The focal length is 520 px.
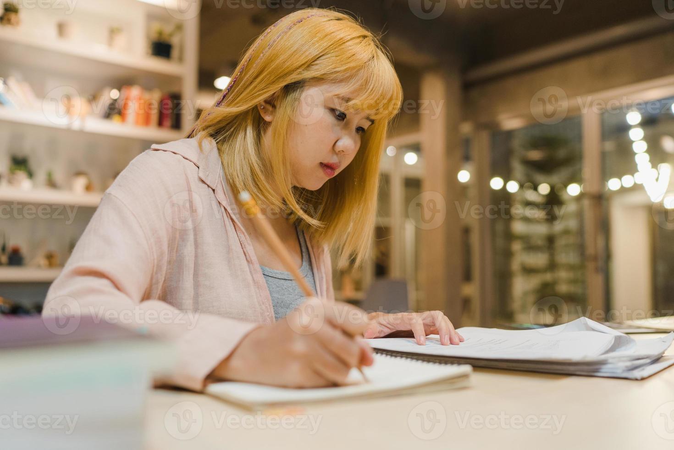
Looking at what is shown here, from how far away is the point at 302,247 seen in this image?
1309 mm

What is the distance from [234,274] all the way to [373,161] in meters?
0.57

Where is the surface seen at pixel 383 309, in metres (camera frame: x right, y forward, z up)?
(0.25, 2.79, -0.45)

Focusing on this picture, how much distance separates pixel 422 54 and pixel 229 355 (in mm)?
4751

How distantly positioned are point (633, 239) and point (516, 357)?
13.5 ft

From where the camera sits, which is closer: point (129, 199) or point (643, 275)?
point (129, 199)

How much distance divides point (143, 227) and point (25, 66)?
102 inches

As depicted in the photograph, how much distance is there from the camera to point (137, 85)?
308 cm

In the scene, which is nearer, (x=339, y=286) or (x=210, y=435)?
(x=210, y=435)

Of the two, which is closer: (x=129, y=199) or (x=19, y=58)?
(x=129, y=199)

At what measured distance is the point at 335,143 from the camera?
1.14 metres

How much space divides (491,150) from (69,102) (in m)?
3.94

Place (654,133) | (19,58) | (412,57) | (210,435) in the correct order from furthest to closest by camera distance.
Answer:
(412,57)
(654,133)
(19,58)
(210,435)

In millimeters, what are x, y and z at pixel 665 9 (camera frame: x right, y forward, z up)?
(2487, 3963, 1632)

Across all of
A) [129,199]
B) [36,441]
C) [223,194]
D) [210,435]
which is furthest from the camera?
[223,194]

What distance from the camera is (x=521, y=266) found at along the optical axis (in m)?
5.11

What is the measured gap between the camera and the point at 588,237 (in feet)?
14.4

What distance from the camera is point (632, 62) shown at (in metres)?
4.16

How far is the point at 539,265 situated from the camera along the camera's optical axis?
4949 mm

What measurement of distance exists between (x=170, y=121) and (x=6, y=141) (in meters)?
0.85

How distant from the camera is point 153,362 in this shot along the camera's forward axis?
1.01ft

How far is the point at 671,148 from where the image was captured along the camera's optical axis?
400cm

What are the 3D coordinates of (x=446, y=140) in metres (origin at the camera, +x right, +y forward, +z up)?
(1.06, 5.05, 0.82)
